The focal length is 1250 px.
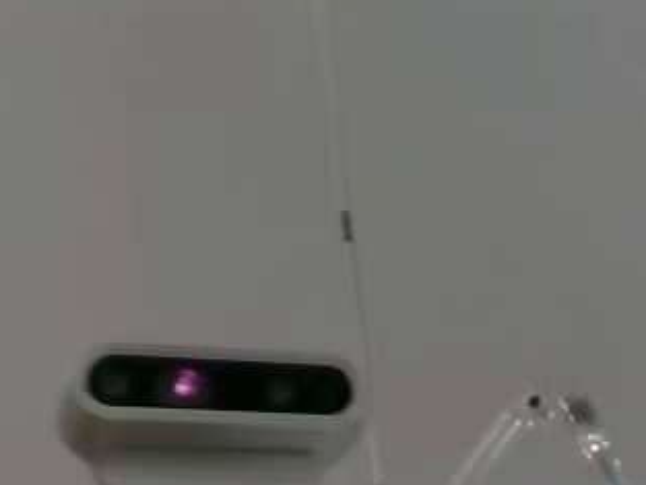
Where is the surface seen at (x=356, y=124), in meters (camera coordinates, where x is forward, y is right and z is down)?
(0.770, 0.020, -0.073)

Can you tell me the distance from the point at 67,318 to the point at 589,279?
32.4cm

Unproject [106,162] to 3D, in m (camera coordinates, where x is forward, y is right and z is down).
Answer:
(0.772, -0.132, -0.049)

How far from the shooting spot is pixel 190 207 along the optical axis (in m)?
0.774

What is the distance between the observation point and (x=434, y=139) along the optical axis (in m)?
0.772

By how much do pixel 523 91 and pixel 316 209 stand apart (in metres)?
0.148

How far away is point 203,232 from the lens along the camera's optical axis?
0.775 m

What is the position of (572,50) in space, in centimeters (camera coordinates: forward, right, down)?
(76.9, 15.6, -12.0)

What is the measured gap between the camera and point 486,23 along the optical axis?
767mm

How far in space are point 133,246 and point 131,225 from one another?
0.50 inches

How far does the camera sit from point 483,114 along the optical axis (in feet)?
2.530

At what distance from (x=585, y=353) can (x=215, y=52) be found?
29.7 cm

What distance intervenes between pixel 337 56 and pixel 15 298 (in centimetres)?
24.5

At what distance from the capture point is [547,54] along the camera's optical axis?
2.522 feet

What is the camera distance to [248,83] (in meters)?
0.768

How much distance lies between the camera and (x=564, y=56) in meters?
0.769

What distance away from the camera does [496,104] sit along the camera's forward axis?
770 millimetres

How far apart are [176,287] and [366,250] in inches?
4.68
